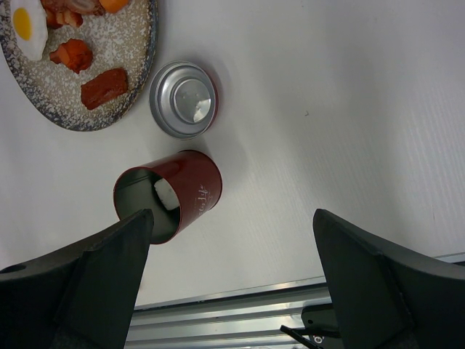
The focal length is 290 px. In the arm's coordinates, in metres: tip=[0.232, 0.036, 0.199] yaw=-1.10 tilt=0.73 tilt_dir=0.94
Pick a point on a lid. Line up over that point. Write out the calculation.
Lid: pixel (183, 94)
Where the gripper would land: (297, 158)
Error right in the picture ≈ -0.141 m
Error up in the picture ≈ 0.073 m
Picture right, in the arm's axes = (cos(yaw), sin(yaw)) = (cos(-1.10), sin(-1.10)) = (0.454, -0.891)
Picture up, in the arm's axes = (-sin(yaw), cos(yaw)) = (0.891, 0.454)
Move = error right · picture right + error up · picture up = -0.141 · (0.454, -0.891) + 0.073 · (0.891, 0.454) = (0.001, 0.159) m
Target = tip + move = (0.232, 0.036) + (0.001, 0.159) = (0.233, 0.195) m
Length of the move = √(0.001² + 0.159²) = 0.159 m
Lined up before the move (within 0.02 m)? 0.159 ≥ 0.02, so no
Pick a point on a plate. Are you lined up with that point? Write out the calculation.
Plate: pixel (121, 38)
Where the gripper would land: (297, 158)
Error right in the picture ≈ -0.221 m
Error up in the picture ≈ 0.144 m
Picture right, in the arm's axes = (cos(yaw), sin(yaw)) = (cos(-1.10), sin(-1.10)) = (0.454, -0.891)
Picture up, in the arm's axes = (-sin(yaw), cos(yaw)) = (0.891, 0.454)
Move = error right · picture right + error up · picture up = -0.221 · (0.454, -0.891) + 0.144 · (0.891, 0.454) = (0.028, 0.262) m
Target = tip + move = (0.232, 0.036) + (0.028, 0.262) = (0.260, 0.298) m
Length of the move = √(0.028² + 0.262²) = 0.263 m
Lined up (within 0.02 m)? 0.263 ≥ 0.02, so no
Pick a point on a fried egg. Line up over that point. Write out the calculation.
Fried egg: pixel (27, 12)
Where the gripper would land: (297, 158)
Error right in the picture ≈ -0.349 m
Error up in the picture ≈ 0.181 m
Picture right, in the arm's axes = (cos(yaw), sin(yaw)) = (cos(-1.10), sin(-1.10)) = (0.454, -0.891)
Picture up, in the arm's axes = (-sin(yaw), cos(yaw)) = (0.891, 0.454)
Move = error right · picture right + error up · picture up = -0.349 · (0.454, -0.891) + 0.181 · (0.891, 0.454) = (0.003, 0.393) m
Target = tip + move = (0.232, 0.036) + (0.003, 0.393) = (0.235, 0.429) m
Length of the move = √(0.003² + 0.393²) = 0.393 m
Lined up before the move (within 0.02 m)? 0.393 ≥ 0.02, so no
